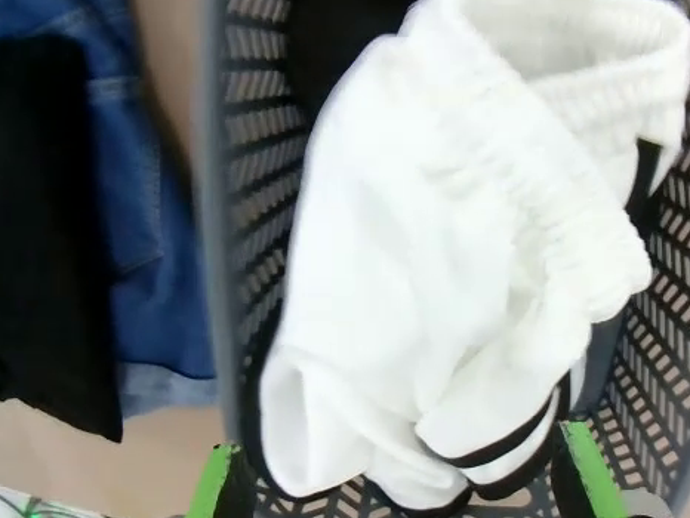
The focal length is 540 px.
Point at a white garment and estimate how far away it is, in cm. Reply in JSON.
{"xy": [464, 241], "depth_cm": 17.1}
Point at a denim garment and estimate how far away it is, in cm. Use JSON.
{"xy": [168, 290], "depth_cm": 29.9}
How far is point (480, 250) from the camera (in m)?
0.17
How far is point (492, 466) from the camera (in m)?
0.22
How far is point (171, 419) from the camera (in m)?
0.38
